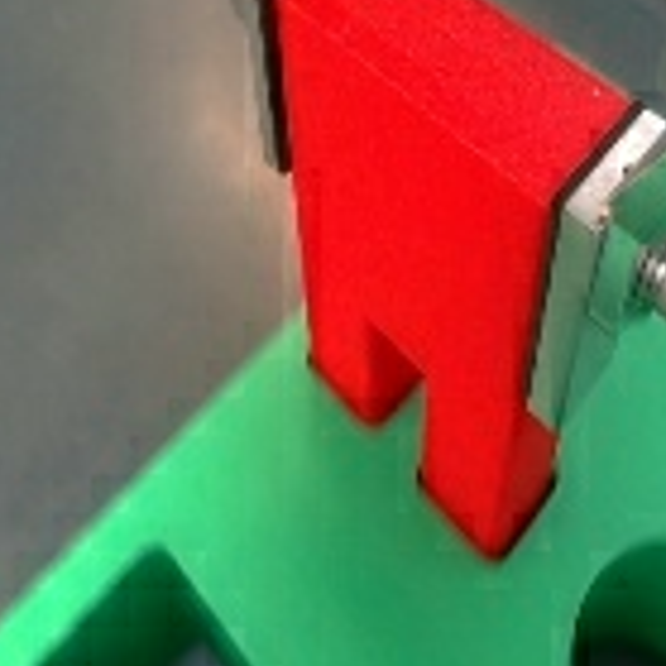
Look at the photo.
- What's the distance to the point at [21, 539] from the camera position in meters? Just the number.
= 0.235
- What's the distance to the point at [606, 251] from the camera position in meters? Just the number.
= 0.108
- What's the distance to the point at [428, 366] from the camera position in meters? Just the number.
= 0.152
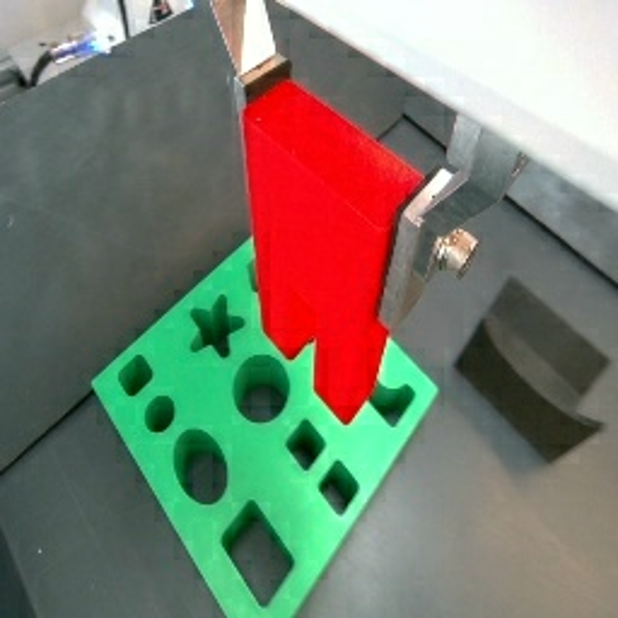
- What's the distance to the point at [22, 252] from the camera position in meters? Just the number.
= 0.337
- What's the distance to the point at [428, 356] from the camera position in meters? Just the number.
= 0.435
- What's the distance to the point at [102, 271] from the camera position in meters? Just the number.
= 0.386
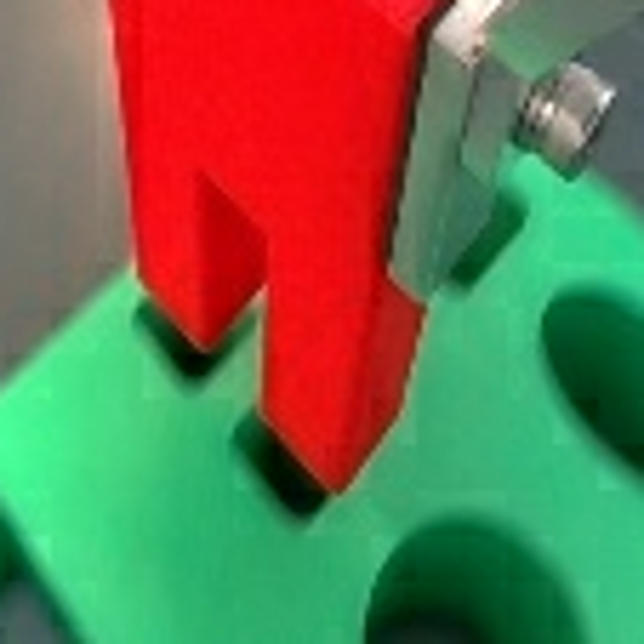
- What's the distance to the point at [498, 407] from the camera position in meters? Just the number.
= 0.242
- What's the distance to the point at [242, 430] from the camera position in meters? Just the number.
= 0.238
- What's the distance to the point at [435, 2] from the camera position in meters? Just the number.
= 0.114
